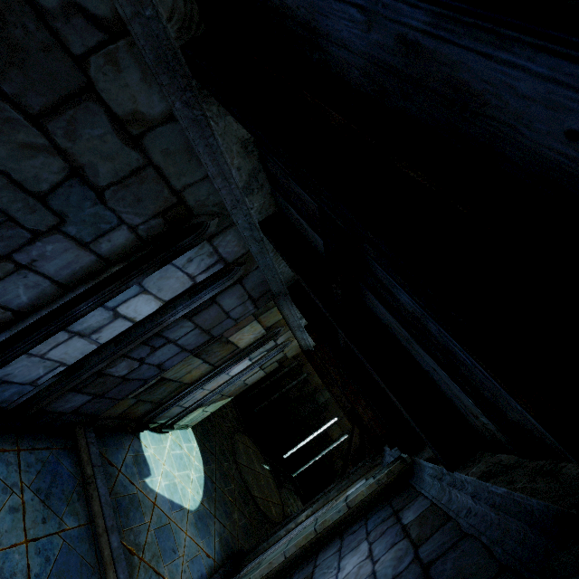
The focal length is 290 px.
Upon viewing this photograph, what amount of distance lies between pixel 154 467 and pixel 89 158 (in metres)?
6.00

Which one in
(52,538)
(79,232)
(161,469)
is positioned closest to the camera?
(79,232)

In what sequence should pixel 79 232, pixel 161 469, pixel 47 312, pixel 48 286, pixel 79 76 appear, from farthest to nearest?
pixel 161 469 → pixel 47 312 → pixel 48 286 → pixel 79 232 → pixel 79 76

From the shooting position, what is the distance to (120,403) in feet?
16.3

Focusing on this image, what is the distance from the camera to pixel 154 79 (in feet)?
6.62

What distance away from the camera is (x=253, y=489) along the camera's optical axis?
950 cm

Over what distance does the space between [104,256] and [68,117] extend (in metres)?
1.24

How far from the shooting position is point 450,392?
2027 millimetres

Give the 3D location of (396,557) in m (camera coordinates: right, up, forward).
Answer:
(0.69, -1.72, 1.85)

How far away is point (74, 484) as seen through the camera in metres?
4.12

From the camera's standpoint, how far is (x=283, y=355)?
775cm

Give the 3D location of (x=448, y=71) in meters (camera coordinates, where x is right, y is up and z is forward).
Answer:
(0.42, 0.58, 0.76)

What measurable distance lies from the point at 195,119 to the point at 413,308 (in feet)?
7.12

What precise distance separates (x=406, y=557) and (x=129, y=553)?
4.54 meters

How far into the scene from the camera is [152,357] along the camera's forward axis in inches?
175

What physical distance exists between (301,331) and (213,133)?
5127 millimetres

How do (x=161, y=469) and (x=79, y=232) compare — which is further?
(x=161, y=469)

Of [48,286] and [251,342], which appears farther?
[251,342]

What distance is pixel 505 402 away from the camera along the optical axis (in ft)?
4.84

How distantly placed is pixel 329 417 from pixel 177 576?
11191 mm

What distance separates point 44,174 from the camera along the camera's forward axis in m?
2.07

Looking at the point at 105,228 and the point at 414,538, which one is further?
the point at 105,228

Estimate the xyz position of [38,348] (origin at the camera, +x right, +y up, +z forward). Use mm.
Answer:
(-2735, -646, 3154)
